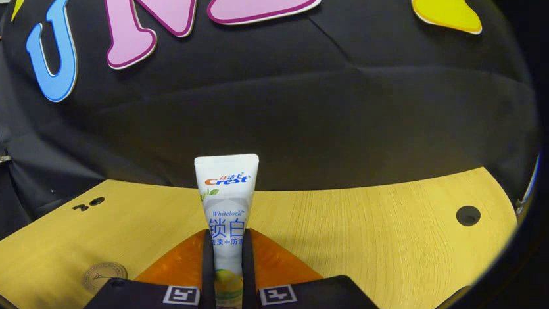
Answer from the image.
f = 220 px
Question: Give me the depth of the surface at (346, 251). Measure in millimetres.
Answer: 233 millimetres

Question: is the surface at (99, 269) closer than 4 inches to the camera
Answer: no

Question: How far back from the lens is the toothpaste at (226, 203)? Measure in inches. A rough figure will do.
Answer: 5 inches

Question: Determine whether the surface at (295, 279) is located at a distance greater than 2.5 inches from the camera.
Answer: yes

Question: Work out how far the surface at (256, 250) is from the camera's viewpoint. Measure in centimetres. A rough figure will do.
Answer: 11 centimetres

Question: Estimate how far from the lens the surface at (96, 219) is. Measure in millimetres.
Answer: 353 millimetres

